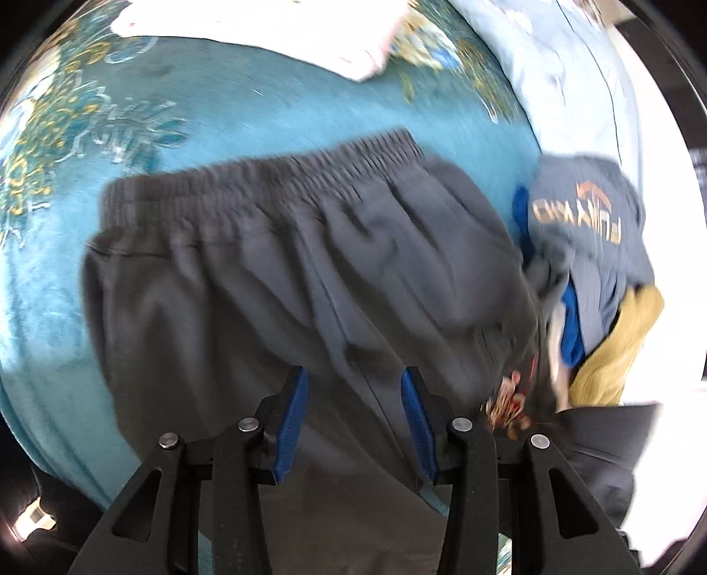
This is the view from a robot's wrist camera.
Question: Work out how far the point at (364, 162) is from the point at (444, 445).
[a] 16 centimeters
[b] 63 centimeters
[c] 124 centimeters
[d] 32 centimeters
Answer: [a]

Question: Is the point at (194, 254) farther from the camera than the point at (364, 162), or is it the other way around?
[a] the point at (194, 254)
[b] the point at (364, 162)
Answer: [b]

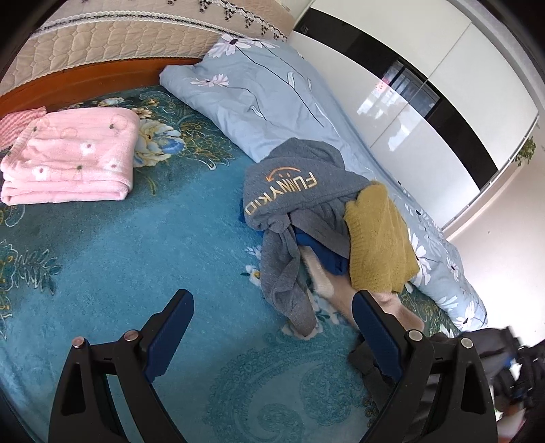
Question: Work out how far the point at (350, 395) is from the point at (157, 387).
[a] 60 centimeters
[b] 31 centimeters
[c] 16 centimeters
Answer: [b]

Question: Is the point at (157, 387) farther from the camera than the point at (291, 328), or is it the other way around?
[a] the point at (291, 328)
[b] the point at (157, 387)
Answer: [a]

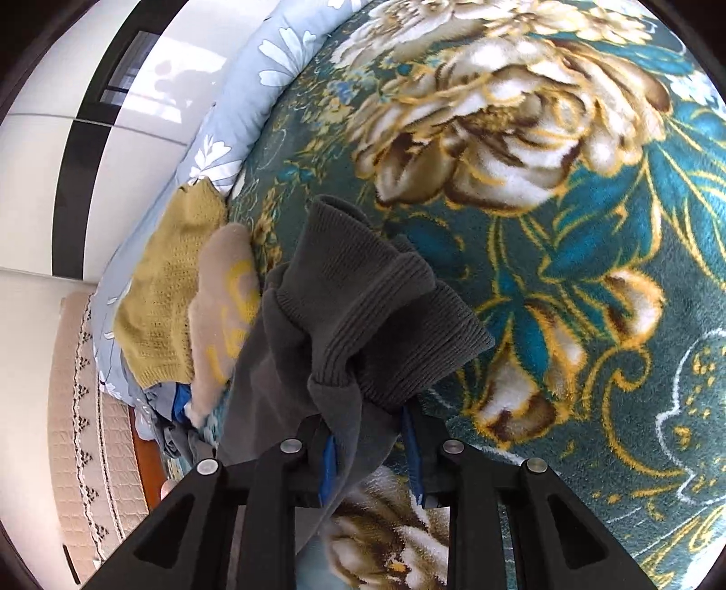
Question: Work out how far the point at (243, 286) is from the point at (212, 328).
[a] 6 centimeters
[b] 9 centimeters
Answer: [b]

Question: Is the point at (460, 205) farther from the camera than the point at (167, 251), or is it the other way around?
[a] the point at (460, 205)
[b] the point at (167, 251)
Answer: [b]

